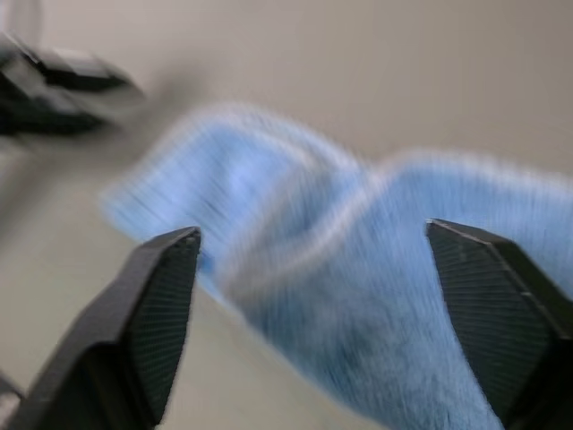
Query: Give me the depth of the surface at column 543, row 308. (in centimetres) Tell me briefly.
Result: Estimated at 6.1 cm.
Query: How far from the camera would you say the surface at column 462, row 348 is? (in centimetres) Tell me briefly.
Result: Estimated at 8.4 cm.
Query: Distance from camera: which is greater, the surface at column 87, row 78 or the surface at column 159, row 408? Answer in a sentence.
Result: My answer is the surface at column 87, row 78.
Query: Find the depth of the surface at column 30, row 57. (in centimetres) Tell me briefly.
Result: About 24.3 cm.
Query: Along the viewing direction, how far away is the surface at column 154, row 262? (in centimetres) Tell me briefly.
Result: 7.2 cm, roughly.
Query: Find the depth of the surface at column 457, row 309. (in centimetres) Tell me briefly.
Result: 8.7 cm or so.
Query: Using depth, how far is the surface at column 30, row 57 from the surface at column 457, row 309? (in centimetres) Tell me briefly.
Result: Estimated: 29.9 cm.
Query: How much distance lies between the surface at column 543, row 308 and the surface at column 87, row 78, point to point? (in centimetres) Tell me briefly.
Result: roughly 28.9 cm
